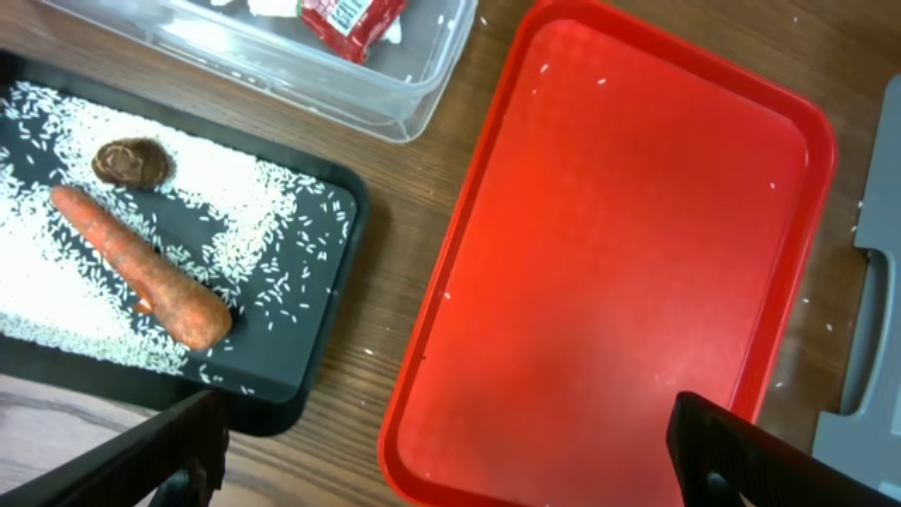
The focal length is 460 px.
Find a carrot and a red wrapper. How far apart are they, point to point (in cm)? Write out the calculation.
Carrot: at (189, 309), depth ≈ 29.1 cm
Red wrapper: at (348, 21), depth ≈ 30.8 cm
Difference in the image plane ≈ 21.6 cm
Depth difference = 30.8 - 29.1 = 1.7 cm
Distance = √(difference in the image plane² + depth difference²) = √(21.6² + 1.7²) = 21.7 cm
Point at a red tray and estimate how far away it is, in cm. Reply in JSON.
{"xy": [614, 286], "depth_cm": 37.3}
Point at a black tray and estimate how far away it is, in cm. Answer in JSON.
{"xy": [261, 416], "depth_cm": 32.7}
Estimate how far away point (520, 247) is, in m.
0.360
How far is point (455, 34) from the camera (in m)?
0.346
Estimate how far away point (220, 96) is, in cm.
32.3
